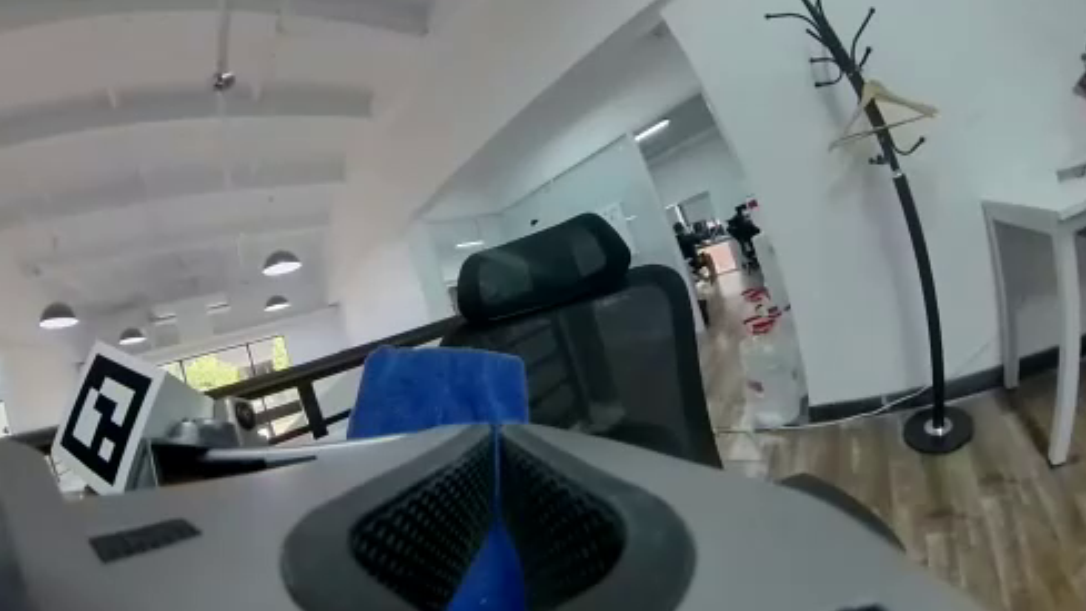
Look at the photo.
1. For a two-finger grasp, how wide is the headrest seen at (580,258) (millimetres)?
It measures about 162 millimetres.
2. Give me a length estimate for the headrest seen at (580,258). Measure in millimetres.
It's 340 millimetres long.
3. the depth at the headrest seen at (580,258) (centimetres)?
I'd estimate 67.1 centimetres.
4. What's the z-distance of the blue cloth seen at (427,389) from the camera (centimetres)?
16.4 centimetres, roughly.
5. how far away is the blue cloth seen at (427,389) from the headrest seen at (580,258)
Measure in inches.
roughly 21.6 inches
